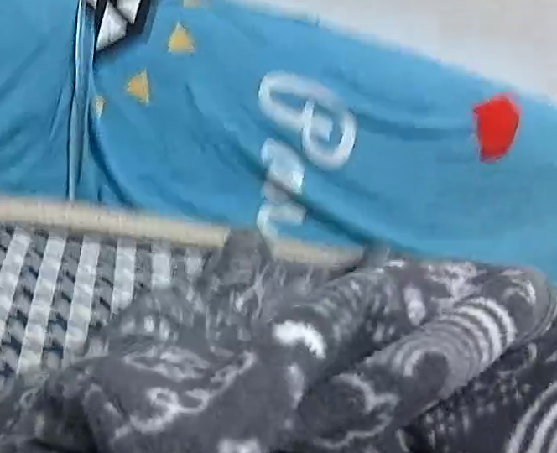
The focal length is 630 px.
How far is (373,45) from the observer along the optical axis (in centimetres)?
49.1

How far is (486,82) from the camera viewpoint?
527 millimetres

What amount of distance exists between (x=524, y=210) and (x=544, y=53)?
0.175m

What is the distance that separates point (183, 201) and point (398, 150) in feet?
0.577

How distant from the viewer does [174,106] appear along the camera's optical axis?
439 mm

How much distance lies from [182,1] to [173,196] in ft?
0.481

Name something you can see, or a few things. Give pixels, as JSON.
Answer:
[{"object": "grey fleece garment", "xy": [352, 392]}]

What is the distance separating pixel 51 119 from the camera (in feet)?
1.363

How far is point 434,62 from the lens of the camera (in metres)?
0.513

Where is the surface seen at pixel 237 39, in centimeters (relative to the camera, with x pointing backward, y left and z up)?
(-44.4, 2.7, 13.7)

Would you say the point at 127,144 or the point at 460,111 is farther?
the point at 460,111

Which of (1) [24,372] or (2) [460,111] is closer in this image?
(1) [24,372]

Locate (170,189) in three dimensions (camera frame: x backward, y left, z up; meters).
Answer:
(-0.453, 0.078, 0.028)

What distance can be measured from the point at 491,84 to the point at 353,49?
0.142m

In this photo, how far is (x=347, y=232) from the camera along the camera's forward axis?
19.75 inches

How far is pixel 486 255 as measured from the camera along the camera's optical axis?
54.4 cm

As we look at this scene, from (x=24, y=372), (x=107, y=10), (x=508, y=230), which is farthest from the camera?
(x=508, y=230)

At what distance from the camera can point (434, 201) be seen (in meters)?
0.516
